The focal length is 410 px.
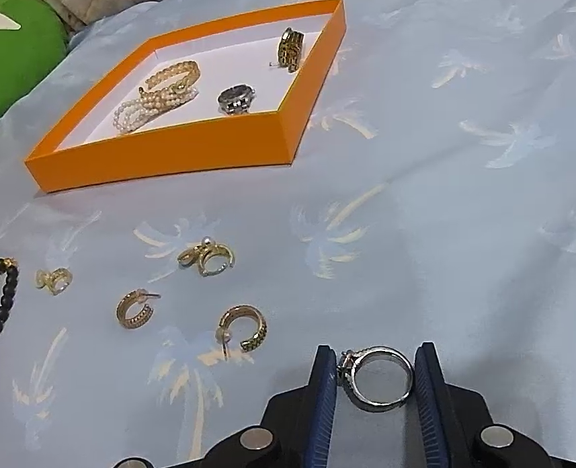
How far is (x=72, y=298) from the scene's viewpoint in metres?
0.19

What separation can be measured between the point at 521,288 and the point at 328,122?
0.15m

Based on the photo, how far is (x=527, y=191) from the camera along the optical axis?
0.16 metres

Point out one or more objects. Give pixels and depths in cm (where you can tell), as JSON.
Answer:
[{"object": "orange tray", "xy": [160, 169], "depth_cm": 23.7}, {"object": "silver ring", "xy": [382, 377]}]

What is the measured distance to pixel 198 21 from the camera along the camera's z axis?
459mm

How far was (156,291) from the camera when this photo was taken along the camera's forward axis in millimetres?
178

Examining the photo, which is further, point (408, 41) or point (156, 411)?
point (408, 41)

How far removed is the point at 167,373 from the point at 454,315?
107mm

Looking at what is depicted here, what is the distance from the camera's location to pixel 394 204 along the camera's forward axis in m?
0.17

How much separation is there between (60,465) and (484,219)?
0.661 feet

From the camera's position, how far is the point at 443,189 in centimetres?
17.4

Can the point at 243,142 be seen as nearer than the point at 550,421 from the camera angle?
No

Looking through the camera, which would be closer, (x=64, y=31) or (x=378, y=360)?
(x=378, y=360)

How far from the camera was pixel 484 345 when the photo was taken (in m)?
0.12

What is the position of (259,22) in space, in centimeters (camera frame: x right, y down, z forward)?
(-3.5, -19.7, 35.6)

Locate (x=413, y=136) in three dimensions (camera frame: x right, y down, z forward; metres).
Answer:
(0.064, -0.052, 0.207)

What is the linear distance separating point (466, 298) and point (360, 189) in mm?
75

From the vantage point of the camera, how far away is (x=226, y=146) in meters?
0.21
